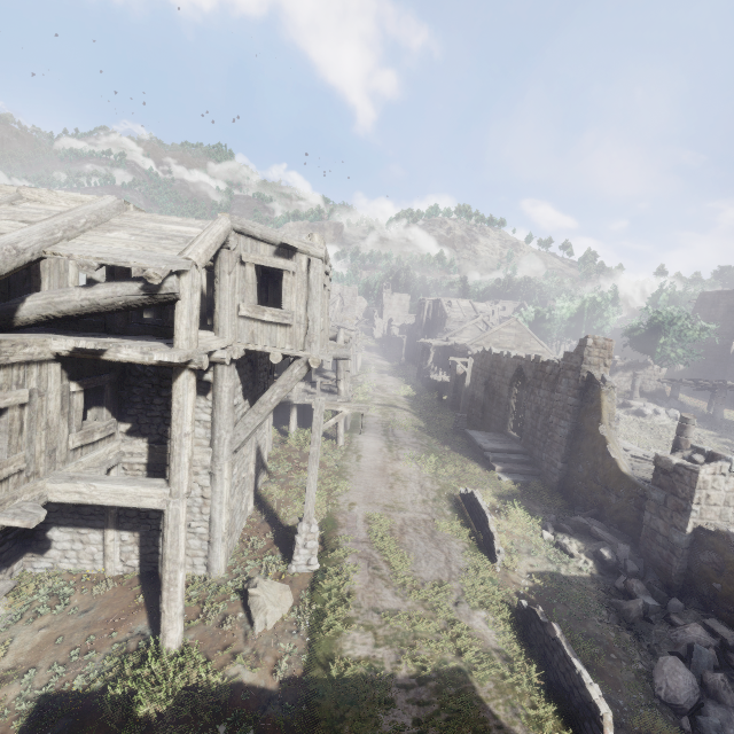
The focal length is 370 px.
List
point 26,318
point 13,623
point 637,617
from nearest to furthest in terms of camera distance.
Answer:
1. point 26,318
2. point 13,623
3. point 637,617

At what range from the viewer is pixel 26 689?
7.02 m

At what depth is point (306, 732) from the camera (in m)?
6.61

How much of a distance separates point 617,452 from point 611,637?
6.48 m

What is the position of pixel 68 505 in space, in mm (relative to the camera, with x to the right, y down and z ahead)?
(-7511, 3474, 9227)

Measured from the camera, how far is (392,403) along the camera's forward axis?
28.8 m

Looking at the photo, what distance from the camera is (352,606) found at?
29.5 ft

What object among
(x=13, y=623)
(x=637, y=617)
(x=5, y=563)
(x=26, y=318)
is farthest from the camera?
(x=637, y=617)

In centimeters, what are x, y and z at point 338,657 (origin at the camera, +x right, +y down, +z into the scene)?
(-58, 604, 762)

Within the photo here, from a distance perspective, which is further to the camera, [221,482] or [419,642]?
[221,482]

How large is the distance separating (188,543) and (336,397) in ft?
32.8

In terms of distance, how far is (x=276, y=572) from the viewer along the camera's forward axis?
396 inches

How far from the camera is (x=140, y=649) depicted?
25.2 ft

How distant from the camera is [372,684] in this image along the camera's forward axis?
23.9 ft

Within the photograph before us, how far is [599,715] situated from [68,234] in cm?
1301

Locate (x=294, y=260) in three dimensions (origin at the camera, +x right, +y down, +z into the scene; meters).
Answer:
(-1.81, -2.63, 9.10)

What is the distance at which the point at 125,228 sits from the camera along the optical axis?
7.63 m

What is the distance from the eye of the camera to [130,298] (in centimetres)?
662

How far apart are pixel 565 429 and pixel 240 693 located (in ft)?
47.4

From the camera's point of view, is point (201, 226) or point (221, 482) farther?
point (221, 482)

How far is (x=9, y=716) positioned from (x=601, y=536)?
602 inches

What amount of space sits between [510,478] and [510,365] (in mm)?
7298
